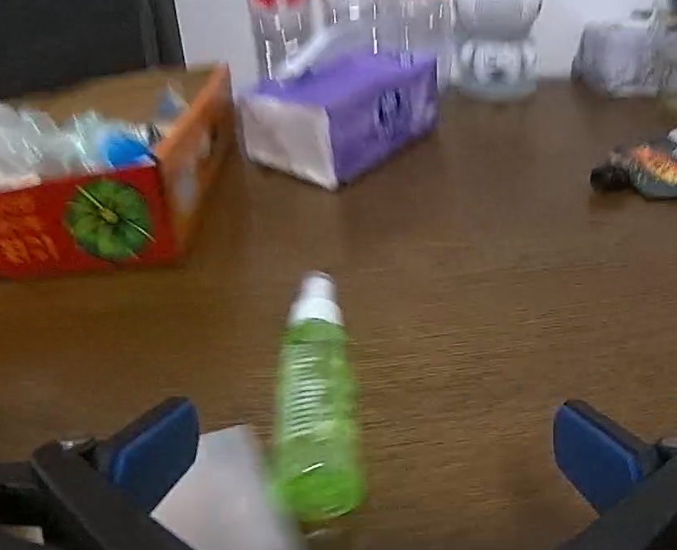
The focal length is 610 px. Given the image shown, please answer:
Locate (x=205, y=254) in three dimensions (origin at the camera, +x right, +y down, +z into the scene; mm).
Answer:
(-83, -13, 375)

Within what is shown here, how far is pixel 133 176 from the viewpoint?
0.33 metres

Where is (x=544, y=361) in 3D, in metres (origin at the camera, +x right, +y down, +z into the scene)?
(0.092, 0.039, 0.263)

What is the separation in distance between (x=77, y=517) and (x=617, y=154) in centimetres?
44.9

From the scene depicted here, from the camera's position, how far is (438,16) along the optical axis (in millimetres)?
557

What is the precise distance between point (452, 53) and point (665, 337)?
0.44 m

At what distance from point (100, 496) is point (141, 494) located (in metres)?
0.04

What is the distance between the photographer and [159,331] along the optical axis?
0.32 metres

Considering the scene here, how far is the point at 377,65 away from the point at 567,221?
186 millimetres

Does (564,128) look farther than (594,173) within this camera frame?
Yes

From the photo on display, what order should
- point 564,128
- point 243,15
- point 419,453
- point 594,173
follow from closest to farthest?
point 419,453
point 594,173
point 564,128
point 243,15

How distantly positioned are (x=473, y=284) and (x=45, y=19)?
453 mm

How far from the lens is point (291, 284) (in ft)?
1.11

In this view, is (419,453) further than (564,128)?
No

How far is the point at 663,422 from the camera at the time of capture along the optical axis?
22.2cm

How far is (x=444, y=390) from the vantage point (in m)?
0.26

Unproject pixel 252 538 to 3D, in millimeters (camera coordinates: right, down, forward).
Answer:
(-25, 74, 161)

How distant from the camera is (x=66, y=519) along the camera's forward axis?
0.237ft

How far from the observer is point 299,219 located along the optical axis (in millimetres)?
397

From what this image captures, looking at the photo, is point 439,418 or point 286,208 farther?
point 286,208

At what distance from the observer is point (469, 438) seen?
233 mm

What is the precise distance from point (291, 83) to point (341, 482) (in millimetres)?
309

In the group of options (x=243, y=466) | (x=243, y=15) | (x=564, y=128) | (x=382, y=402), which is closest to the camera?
(x=243, y=466)
